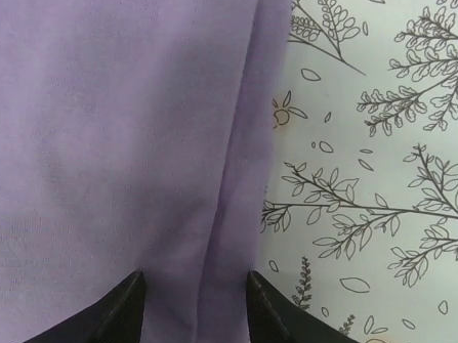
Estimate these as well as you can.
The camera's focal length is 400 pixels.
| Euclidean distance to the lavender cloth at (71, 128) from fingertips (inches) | 3 |
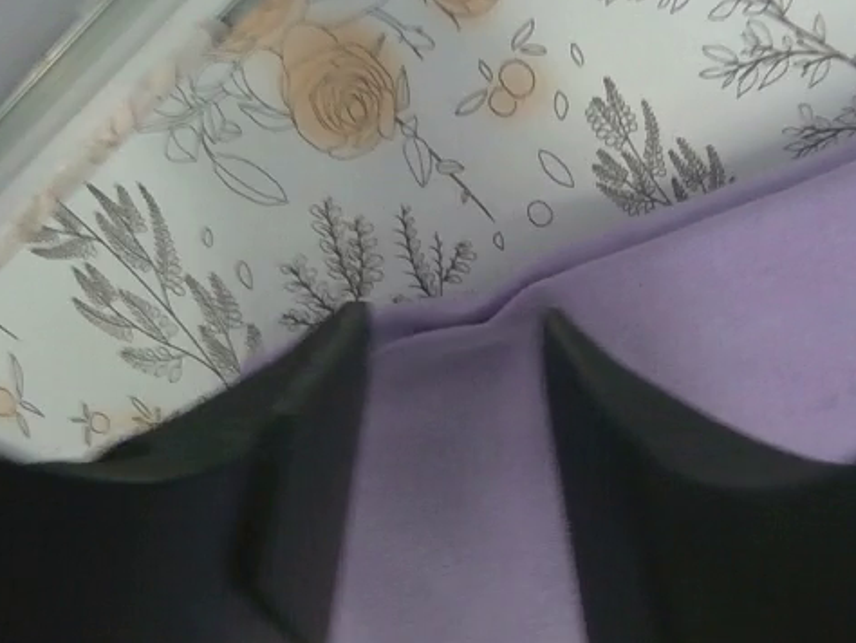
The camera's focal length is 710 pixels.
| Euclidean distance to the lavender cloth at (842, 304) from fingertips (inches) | 3 |
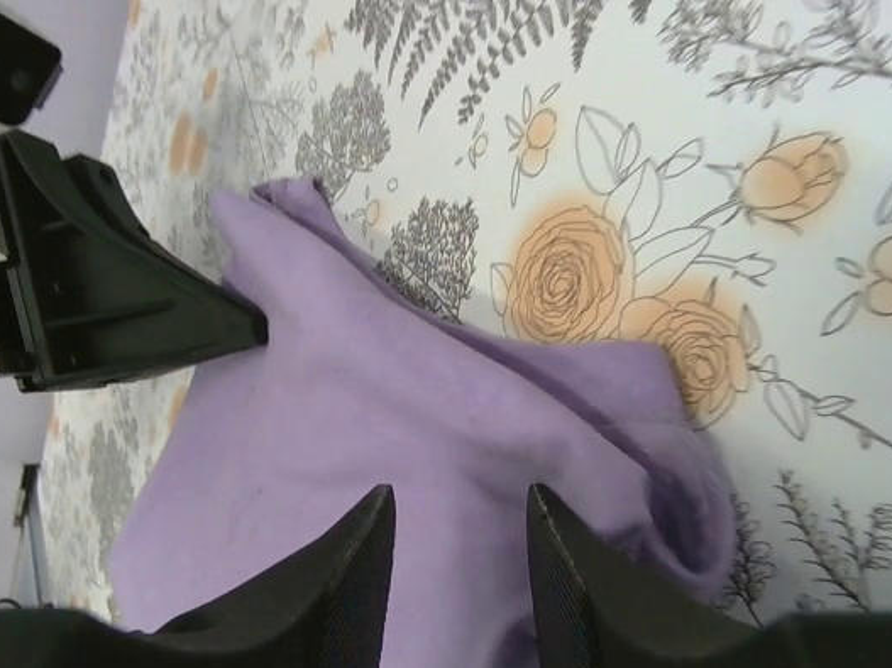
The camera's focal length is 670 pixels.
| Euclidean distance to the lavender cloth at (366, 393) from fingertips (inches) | 3 |
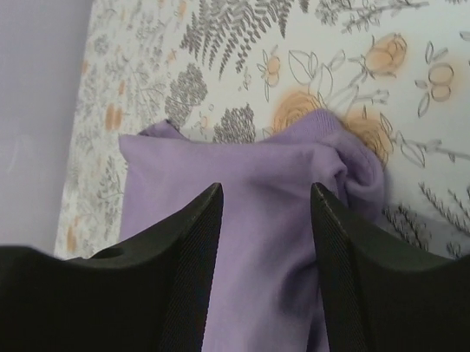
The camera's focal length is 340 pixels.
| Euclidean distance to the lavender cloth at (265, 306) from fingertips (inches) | 2 |
